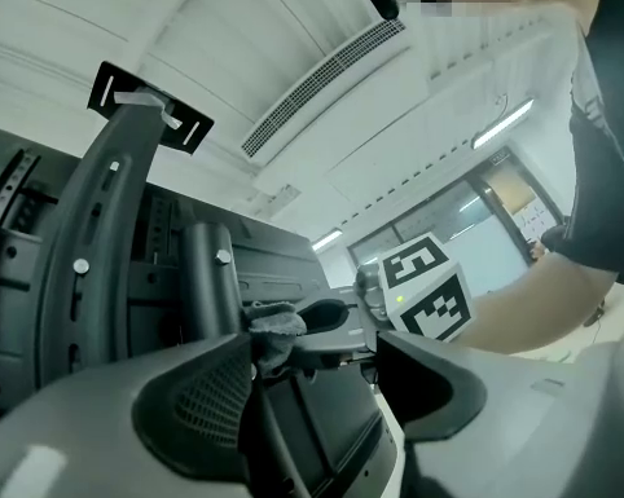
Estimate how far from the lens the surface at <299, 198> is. 2.305 m from the camera.
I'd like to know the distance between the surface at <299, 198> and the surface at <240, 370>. Estimated: 2.328 m.
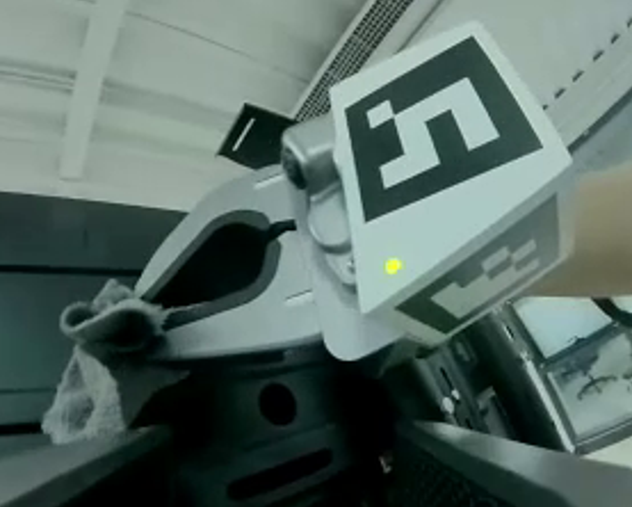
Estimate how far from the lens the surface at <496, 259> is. 0.095 m from the camera.
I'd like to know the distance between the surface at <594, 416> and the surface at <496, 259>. Estimated: 4.533 m.
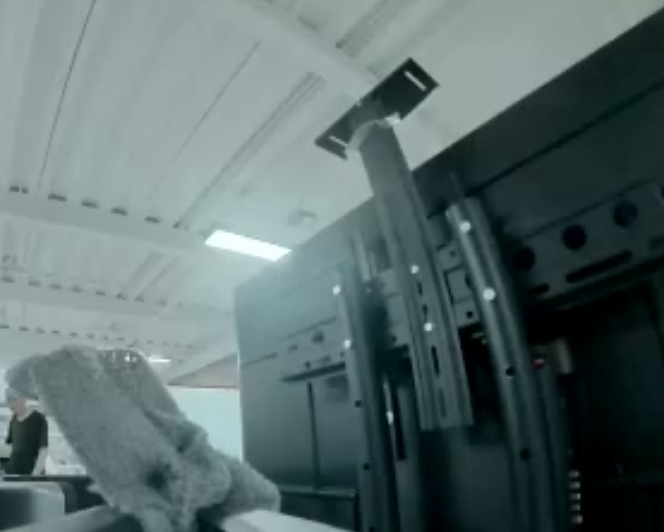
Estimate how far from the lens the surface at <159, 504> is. 0.075 m from the camera.
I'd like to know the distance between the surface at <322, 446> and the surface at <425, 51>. Estimated: 1.938 m.
